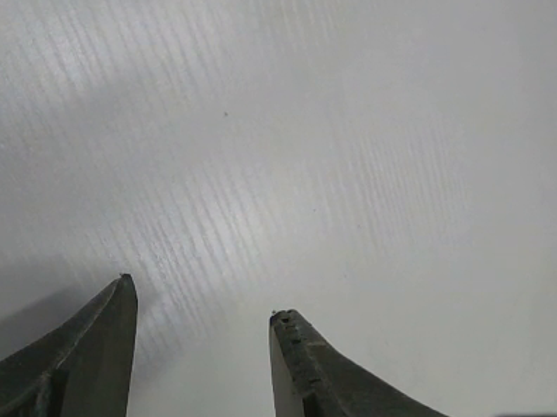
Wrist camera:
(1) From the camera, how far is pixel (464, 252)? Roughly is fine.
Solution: 11 inches
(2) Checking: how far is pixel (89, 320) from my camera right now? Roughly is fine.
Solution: 4 inches
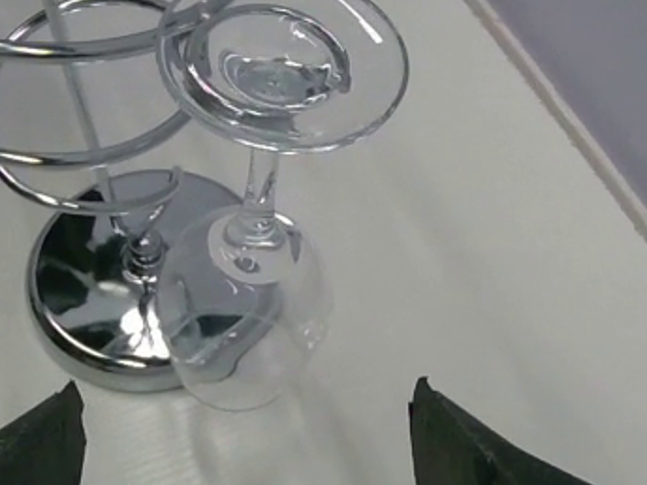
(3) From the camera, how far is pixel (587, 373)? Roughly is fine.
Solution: 16 inches
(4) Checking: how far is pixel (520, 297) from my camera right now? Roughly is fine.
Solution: 18 inches
